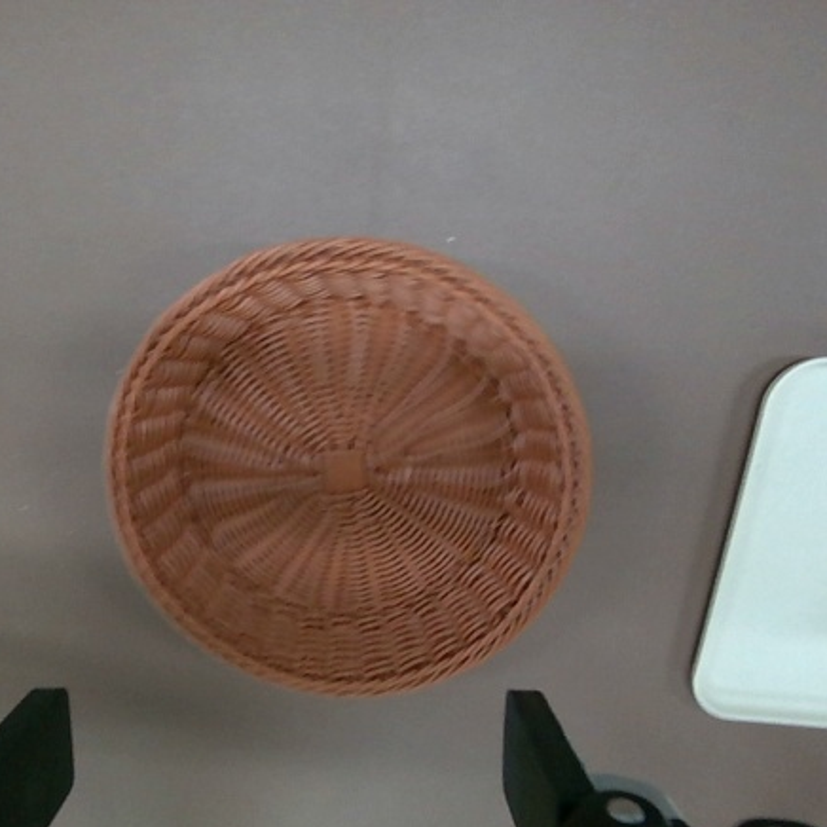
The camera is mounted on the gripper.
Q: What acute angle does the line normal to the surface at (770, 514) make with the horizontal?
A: approximately 90°
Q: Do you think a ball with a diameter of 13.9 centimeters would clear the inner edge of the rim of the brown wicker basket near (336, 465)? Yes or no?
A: yes
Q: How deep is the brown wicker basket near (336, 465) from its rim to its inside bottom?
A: approximately 4.7 centimeters
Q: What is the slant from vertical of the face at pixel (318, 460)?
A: approximately 89°
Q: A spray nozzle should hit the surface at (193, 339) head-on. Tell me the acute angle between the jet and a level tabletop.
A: approximately 31°
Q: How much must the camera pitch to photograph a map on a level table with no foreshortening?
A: approximately 14°
